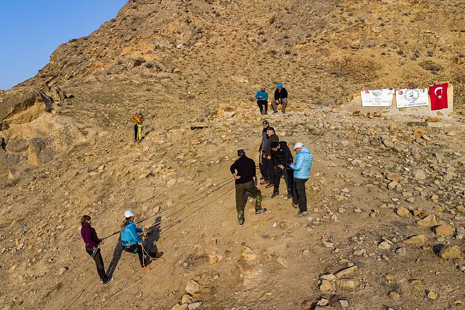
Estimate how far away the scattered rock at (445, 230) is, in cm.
585.5
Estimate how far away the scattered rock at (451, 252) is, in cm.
509.4
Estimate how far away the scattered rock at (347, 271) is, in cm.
516.8
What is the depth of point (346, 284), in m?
4.97
